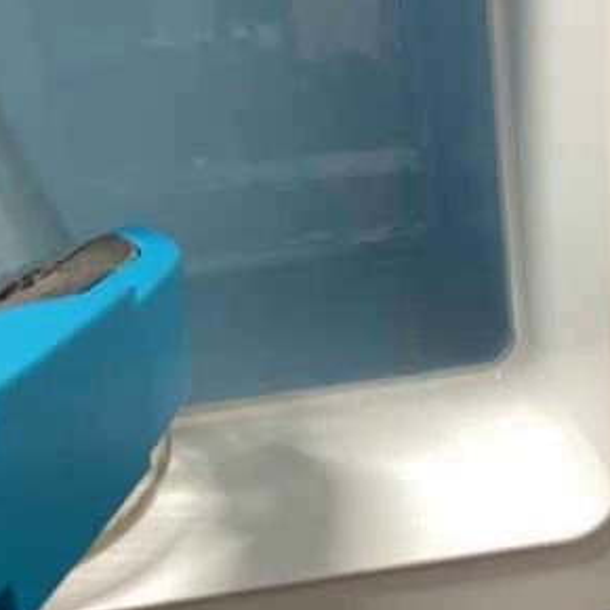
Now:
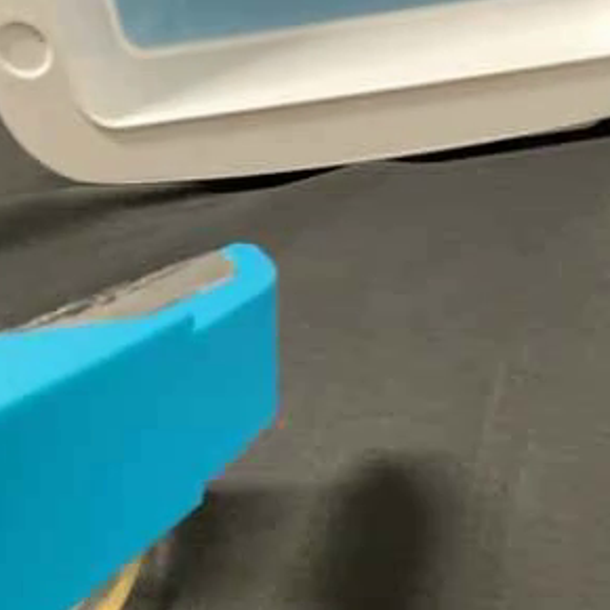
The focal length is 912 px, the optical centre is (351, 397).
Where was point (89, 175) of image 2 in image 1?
out of view
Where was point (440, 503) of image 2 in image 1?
out of view
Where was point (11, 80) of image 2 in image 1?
out of view
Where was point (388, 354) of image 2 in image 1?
out of view
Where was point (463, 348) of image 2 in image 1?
out of view
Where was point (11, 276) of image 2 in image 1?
out of view
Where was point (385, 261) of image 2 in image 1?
out of view
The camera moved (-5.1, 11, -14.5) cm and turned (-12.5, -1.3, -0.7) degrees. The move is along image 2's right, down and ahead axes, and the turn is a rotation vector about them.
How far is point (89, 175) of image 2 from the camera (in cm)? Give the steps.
Same point in image 1: out of view, so can't triangulate
Depth ≈ 34.9 cm
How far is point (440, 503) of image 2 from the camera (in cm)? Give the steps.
Same point in image 1: out of view, so can't triangulate
Depth ≈ 20.6 cm
